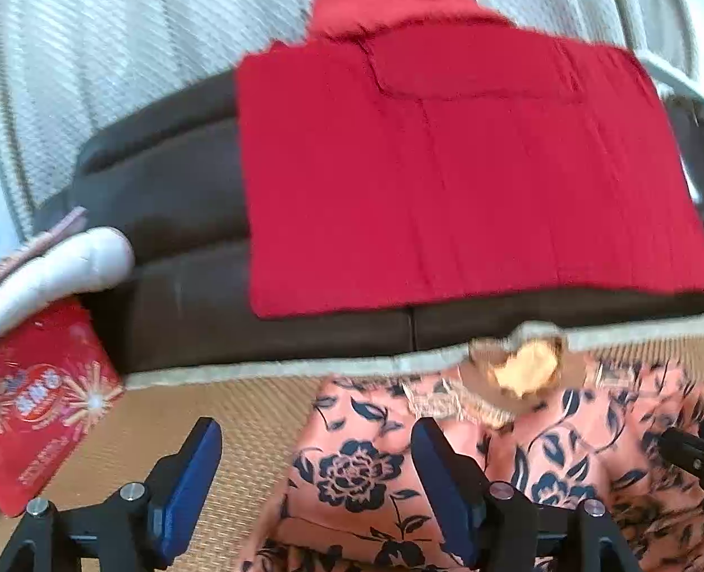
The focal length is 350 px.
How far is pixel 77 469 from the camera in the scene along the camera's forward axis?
292 millimetres

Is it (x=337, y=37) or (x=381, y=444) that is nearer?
(x=381, y=444)

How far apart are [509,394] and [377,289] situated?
0.222 meters

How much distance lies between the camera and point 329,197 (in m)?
0.488

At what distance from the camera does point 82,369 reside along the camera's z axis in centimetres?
38.5

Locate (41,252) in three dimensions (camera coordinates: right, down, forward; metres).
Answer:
(-0.423, -0.066, 0.331)

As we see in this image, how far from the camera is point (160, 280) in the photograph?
0.531 metres

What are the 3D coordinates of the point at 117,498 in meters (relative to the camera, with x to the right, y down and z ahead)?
(-0.058, 0.052, 0.059)

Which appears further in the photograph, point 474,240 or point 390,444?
point 474,240

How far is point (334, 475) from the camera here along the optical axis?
0.866ft

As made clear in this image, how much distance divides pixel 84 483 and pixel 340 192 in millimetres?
527

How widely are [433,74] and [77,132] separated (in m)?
0.942

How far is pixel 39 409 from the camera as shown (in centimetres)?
29.4

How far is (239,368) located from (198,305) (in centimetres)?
12.8

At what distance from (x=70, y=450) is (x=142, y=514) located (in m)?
0.473

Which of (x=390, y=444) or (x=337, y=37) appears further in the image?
(x=337, y=37)

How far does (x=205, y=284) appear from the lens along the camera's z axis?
0.520 meters

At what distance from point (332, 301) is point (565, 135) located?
1.604ft

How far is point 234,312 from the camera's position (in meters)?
0.509

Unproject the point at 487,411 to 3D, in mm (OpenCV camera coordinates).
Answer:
(148, 129, 330)

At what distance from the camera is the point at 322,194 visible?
19.31 inches
